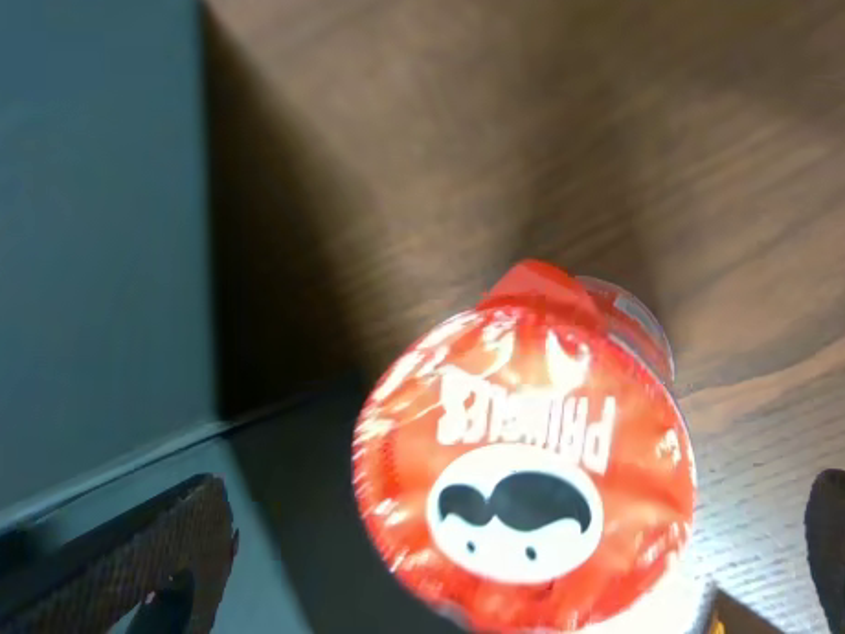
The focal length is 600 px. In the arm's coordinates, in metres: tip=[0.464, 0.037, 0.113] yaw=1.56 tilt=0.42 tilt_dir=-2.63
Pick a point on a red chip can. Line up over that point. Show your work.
Red chip can: pixel (526, 458)
Going straight down, the gripper lands at: (542, 457)
Error right in the image ≈ -0.003 m
Error up in the image ≈ 0.000 m
Image right, in the arm's axes = (cos(yaw), sin(yaw)) = (cos(1.56), sin(1.56)) = (0.011, 1.000)
Image up, in the arm's axes = (-sin(yaw), cos(yaw)) = (-1.000, 0.011)
Move = error right × image right + error up × image up = -0.003 × (0.011, 1.000) + 0.000 × (-1.000, 0.011) = (0.000, -0.003) m
New position = tip + move = (0.464, 0.037) + (0.000, -0.003) = (0.464, 0.034) m
Distance to move = √(0.000² + (-0.003)²) = 0.003 m
Lined up before moving (within 0.02 m)? 0.003 < 0.02, so yes
